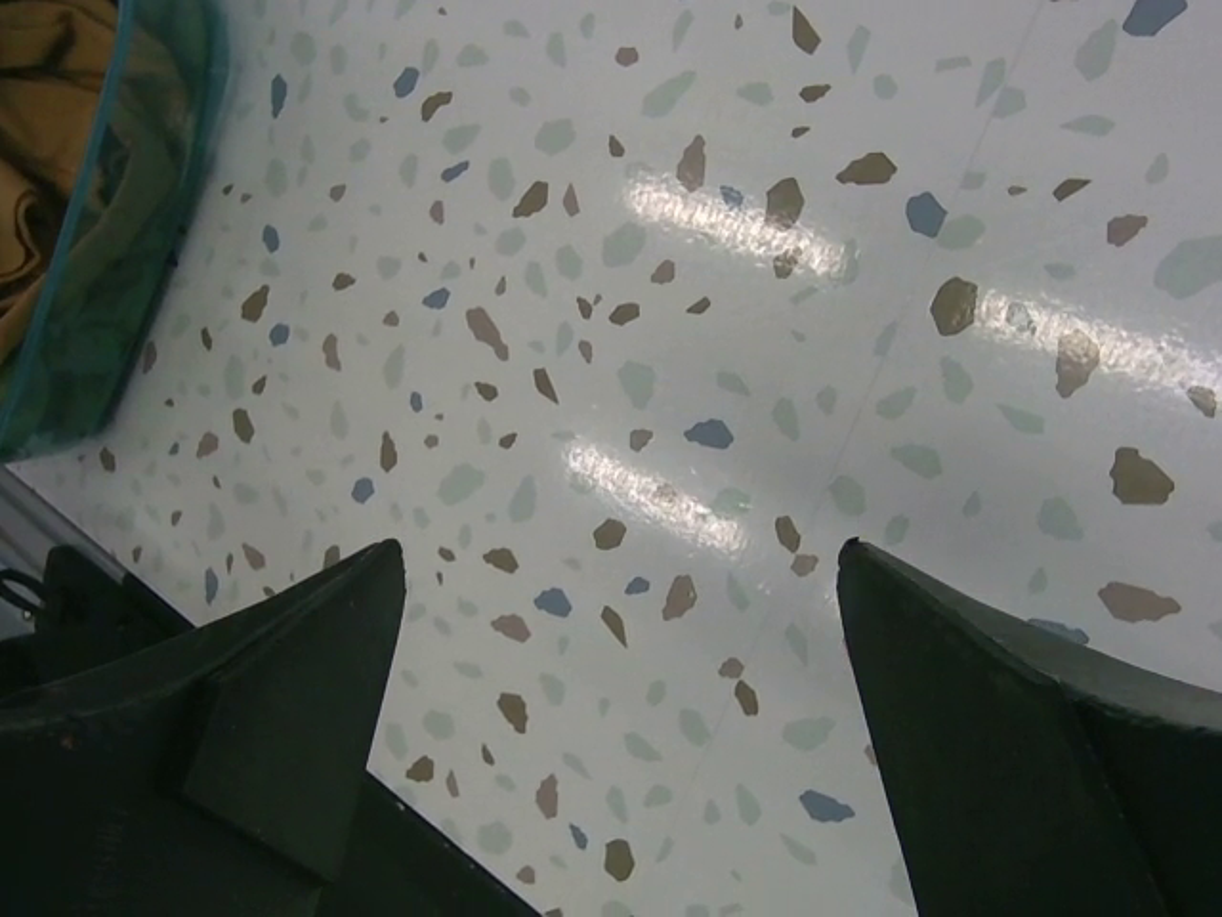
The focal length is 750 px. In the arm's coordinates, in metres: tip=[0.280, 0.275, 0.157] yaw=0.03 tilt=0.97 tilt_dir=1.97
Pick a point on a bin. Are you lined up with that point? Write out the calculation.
Bin: at (115, 268)
Spot straight below the gripper: (805, 518)
Offset right in the picture ≈ -0.359 m
Offset up in the picture ≈ 0.126 m
Picture right, in the arm's axes = (cos(yaw), sin(yaw)) = (cos(0.03), sin(0.03)) = (1.000, 0.030)
Picture up, in the arm's axes = (-sin(yaw), cos(yaw)) = (-0.030, 1.000)
Move = offset right * picture right + offset up * picture up = -0.359 * (1.000, 0.030) + 0.126 * (-0.030, 1.000) = (-0.363, 0.115) m
Goal = tip + move = (0.280, 0.275) + (-0.363, 0.115) = (-0.083, 0.390) m
Distance to move = sqrt((-0.363)^2 + 0.115^2) = 0.381 m
Lined up (within 0.02 m)? 0.381 >= 0.02, so no
